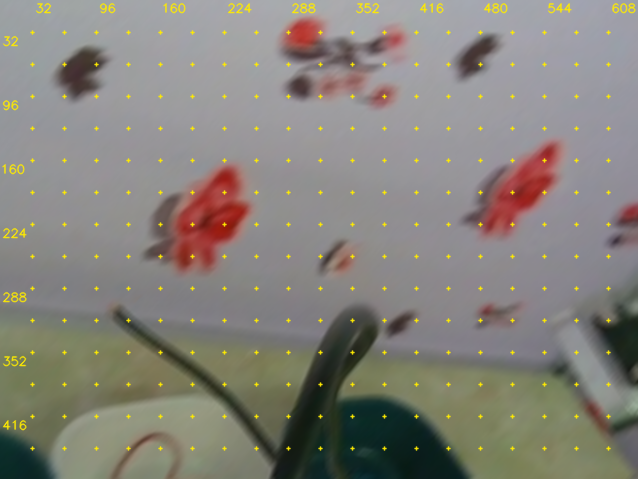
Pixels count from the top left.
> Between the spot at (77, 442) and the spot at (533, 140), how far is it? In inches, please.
about 20.2 inches
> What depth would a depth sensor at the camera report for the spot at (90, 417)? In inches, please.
about 17.0 inches
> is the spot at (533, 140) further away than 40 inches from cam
no
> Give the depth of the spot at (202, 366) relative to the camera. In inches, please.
about 24.3 inches
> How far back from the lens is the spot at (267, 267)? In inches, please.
about 26.4 inches
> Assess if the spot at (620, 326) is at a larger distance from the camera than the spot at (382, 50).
no
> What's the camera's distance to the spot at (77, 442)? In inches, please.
about 16.8 inches
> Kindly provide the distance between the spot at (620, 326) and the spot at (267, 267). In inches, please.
about 19.1 inches
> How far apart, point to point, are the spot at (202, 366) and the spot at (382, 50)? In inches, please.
about 12.6 inches
